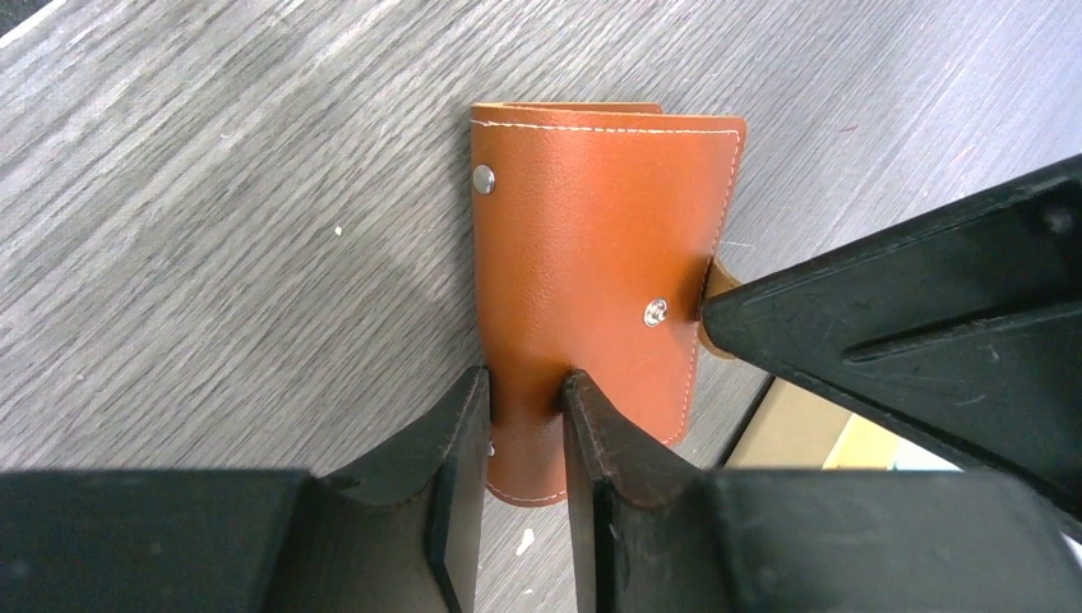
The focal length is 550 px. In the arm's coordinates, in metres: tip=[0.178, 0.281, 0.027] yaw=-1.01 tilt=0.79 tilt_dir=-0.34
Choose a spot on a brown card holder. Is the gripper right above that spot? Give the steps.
Brown card holder: pixel (606, 178)
Spot straight below the gripper: (522, 380)
Error right in the image ≈ 0.013 m
Error up in the image ≈ 0.054 m
Image right, in the arm's axes = (cos(yaw), sin(yaw)) = (cos(-1.01), sin(-1.01)) = (0.532, -0.847)
Image up, in the arm's axes = (-sin(yaw), cos(yaw)) = (0.847, 0.532)
Move = error right * image right + error up * image up = 0.013 * (0.532, -0.847) + 0.054 * (0.847, 0.532) = (0.053, 0.018) m
Target = tip + move = (0.178, 0.281) + (0.053, 0.018) = (0.231, 0.299) m
Distance to move = sqrt(0.053^2 + 0.018^2) = 0.056 m
Lined up (within 0.02 m)? 0.056 >= 0.02, so no
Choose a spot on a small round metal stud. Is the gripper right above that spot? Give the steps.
Small round metal stud: pixel (482, 173)
Spot straight below the gripper: (522, 380)
Error right in the image ≈ -0.008 m
Error up in the image ≈ 0.056 m
Image right, in the arm's axes = (cos(yaw), sin(yaw)) = (cos(-1.01), sin(-1.01)) = (0.532, -0.847)
Image up, in the arm's axes = (-sin(yaw), cos(yaw)) = (0.847, 0.532)
Move = error right * image right + error up * image up = -0.008 * (0.532, -0.847) + 0.056 * (0.847, 0.532) = (0.043, 0.037) m
Target = tip + move = (0.178, 0.281) + (0.043, 0.037) = (0.221, 0.318) m
Distance to move = sqrt(0.043^2 + 0.037^2) = 0.057 m
Lined up (within 0.02 m)? 0.057 >= 0.02, so no
